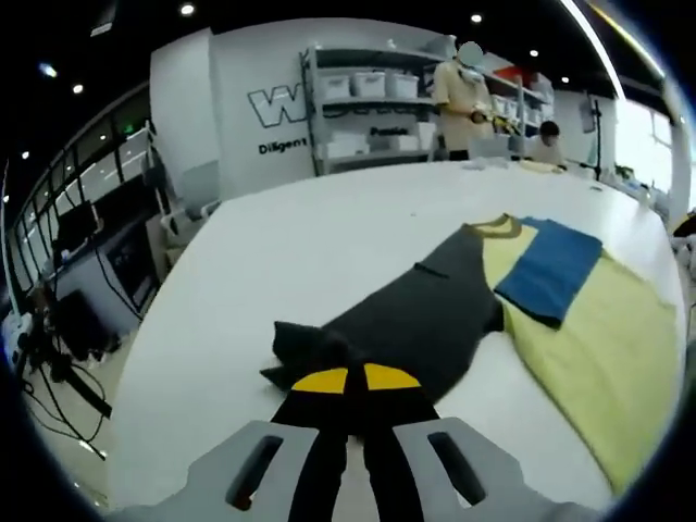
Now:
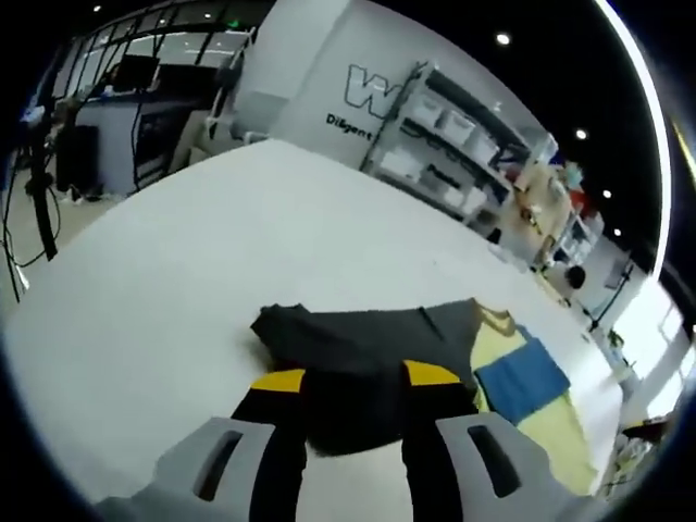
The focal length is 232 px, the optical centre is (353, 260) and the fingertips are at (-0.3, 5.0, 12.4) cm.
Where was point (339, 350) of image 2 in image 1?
[347, 346]
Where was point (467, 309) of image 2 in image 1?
[461, 237]
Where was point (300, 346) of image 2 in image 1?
[316, 360]
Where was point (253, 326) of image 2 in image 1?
[264, 372]
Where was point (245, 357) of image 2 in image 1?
[273, 394]
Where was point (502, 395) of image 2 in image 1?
[536, 294]
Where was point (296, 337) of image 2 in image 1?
[311, 355]
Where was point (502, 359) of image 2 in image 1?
[520, 260]
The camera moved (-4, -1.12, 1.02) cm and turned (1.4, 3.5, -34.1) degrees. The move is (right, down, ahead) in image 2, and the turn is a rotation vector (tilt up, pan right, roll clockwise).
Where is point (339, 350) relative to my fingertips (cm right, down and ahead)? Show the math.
In image 1: (347, 346)
Lens distortion: small
With the camera's turn undone = (347, 346) rotated by (-1.4, -3.5, 34.1) degrees = (284, 330)
Parallax in x = 284 - 339 = -55 px
Pixels from centre = 284 - 353 = -69 px
Depth = (focal length * move right - pixels from centre * move ahead) / parallax = (232 * (-4) - (-69) * 1.02) / (-55) = (-928 - (-70.38)) / (-55) = -857.62 / (-55) = 15.6 cm
Right of the camera ≈ -1.0 cm
Down from the camera ≈ 6.4 cm
From the fingertips = (right, down, depth) - fingertips = (-1.0, 6.4, 15.6) - (-0.3, 5.0, 12.4) = (-0.7, 1.4, 3.2) cm
Between the fingers? no
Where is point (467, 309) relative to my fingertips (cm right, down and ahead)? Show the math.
In image 1: (461, 237)
Lens distortion: too large to triangulate
Depth by eye ≈ 31.6 cm
Right of the camera ≈ 17.3 cm
Down from the camera ≈ 7.4 cm
From the fingertips = (right, down, depth) - fingertips = (17.3, 7.4, 31.6) - (-0.3, 5.0, 12.4) = (17.6, 2.4, 19.2) cm
Between the fingers? no
